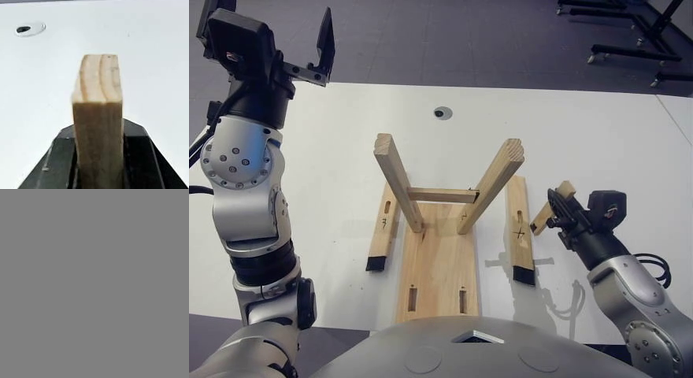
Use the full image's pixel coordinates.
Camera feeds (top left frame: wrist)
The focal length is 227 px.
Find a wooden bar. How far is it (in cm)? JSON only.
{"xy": [99, 94], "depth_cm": 5.9}
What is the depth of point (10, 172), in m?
0.219
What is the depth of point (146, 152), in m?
0.070
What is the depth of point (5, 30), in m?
0.444
